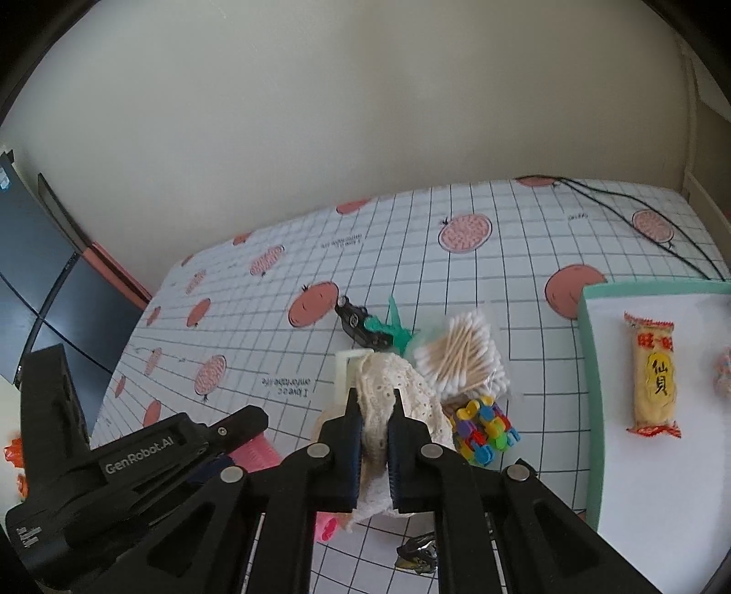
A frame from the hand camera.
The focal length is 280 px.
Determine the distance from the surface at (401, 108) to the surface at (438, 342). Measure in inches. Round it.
I'd say 13 in.
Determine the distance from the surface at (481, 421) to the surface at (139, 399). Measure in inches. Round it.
I'd say 21 in.
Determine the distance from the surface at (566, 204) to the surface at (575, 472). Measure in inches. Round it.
I'd say 11 in.
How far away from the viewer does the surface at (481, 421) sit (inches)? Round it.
I'd estimate 6 in.
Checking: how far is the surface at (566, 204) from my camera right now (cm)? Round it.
Roughly 24 cm from the viewpoint.
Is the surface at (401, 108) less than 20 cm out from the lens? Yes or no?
No.
